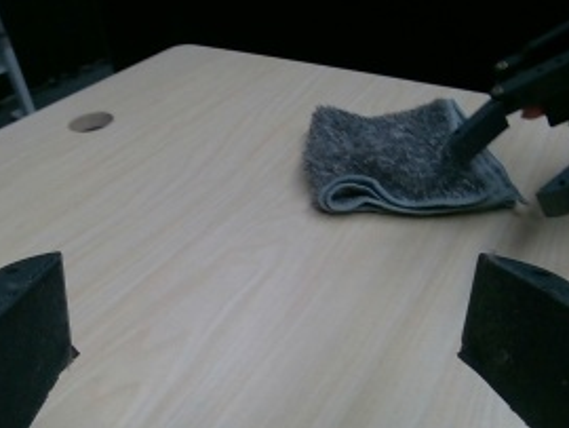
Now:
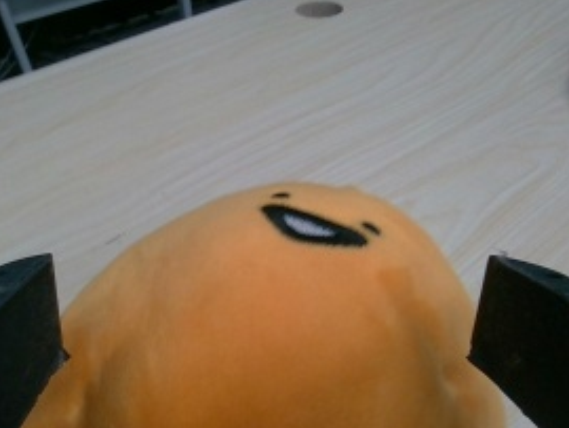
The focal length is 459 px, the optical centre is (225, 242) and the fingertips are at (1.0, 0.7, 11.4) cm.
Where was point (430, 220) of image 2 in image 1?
[162, 348]
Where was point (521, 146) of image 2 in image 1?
[250, 247]
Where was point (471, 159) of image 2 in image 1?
[206, 269]
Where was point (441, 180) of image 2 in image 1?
[177, 299]
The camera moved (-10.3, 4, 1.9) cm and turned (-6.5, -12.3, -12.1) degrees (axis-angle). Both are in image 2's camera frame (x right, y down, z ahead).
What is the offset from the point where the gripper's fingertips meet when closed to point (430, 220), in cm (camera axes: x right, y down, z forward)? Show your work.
In image 1: (162, 348)
Lens distortion: small
Without the rotation = (162, 348) rotated by (6.5, 12.3, 12.1) degrees = (246, 289)
Disparity in x = 246 - 430 = -184 px
Pixels from centre = 246 - 225 = 21 px
Depth = (focal length * move right - pixels from centre * move ahead) / disparity = (459 * (-10.3) - 21 * 1.9) / (-184) = (-4727.7 - 39.9) / (-184) = -4767.6 / (-184) = 25.9 cm
Right of the camera = (x - centre x) * depth / focal length = (430 - 225) * 25.9 / 459 = 11.6 cm
Down from the camera = (y - centre y) * depth / focal length = (220 - 242) * 25.9 / 459 = -1.2 cm
From the fingertips = (right, down, depth) - fingertips = (11.6, -1.2, 25.9) - (1.0, 0.7, 11.4) = (10.6, -1.9, 14.5) cm
If I closed now, would that point be between the fingertips? no
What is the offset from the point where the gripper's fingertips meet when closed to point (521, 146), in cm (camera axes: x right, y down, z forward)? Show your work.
In image 1: (250, 247)
Lens distortion: small
Without the rotation = (250, 247) rotated by (6.5, 12.3, 12.1) degrees = (355, 210)
Disparity in x = 355 - 521 = -166 px
Pixels from centre = 355 - 225 = 130 px
Depth = (focal length * move right - pixels from centre * move ahead) / disparity = (459 * (-10.3) - 130 * 1.9) / (-166) = (-4727.7 - 247) / (-166) = -4974.7 / (-166) = 30.0 cm
Right of the camera ~ 19.5 cm
Down from the camera ~ -6.4 cm
From the fingertips = (right, down, depth) - fingertips = (19.5, -6.4, 30.0) - (1.0, 0.7, 11.4) = (18.5, -7.1, 18.6) cm
If I closed now, would that point be between the fingertips? no
